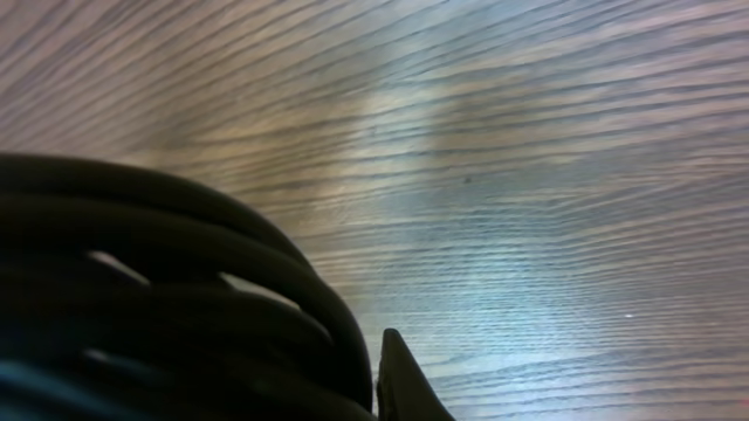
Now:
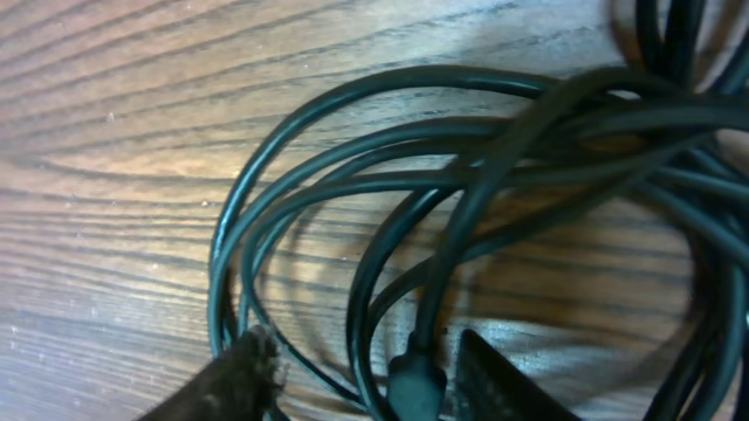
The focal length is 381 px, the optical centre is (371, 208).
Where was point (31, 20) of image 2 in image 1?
[177, 49]
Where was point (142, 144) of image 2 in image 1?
[262, 112]
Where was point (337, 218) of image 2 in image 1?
[395, 129]
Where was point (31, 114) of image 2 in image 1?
[178, 110]
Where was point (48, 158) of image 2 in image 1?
[193, 137]
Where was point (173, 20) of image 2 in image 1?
[278, 31]
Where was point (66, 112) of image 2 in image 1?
[205, 104]
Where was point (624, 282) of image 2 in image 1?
[557, 126]
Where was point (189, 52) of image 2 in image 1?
[289, 48]
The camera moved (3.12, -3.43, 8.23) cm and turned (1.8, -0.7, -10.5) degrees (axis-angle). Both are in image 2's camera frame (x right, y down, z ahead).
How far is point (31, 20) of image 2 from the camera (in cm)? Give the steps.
Match in image 1: (177, 49)
Lens distortion: small
With the camera's turn undone = (177, 49) rotated by (-1.8, 0.7, 10.5) degrees = (216, 32)
Parallax in x = 216 - 31 = 185 px
Pixels from centre = 216 - 371 = -155 px
Depth = (focal length · move right - pixels from centre · move ahead) / parallax = (381 · 3.12 - (-155) · 8.23) / 185 = (1188.72 - (-1275.65)) / 185 = 2464.37 / 185 = 13.3 cm
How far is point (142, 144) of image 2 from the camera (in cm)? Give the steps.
Match in image 1: (262, 112)
Lens distortion: small
With the camera's turn undone = (262, 112) rotated by (-1.8, 0.7, 10.5) degrees = (286, 107)
Parallax in x = 286 - 142 = 144 px
Pixels from centre = 286 - 371 = -85 px
Depth = (focal length · move right - pixels from centre · move ahead) / parallax = (381 · 3.12 - (-85) · 8.23) / 144 = (1188.72 - (-699.55)) / 144 = 1888.27 / 144 = 13.1 cm
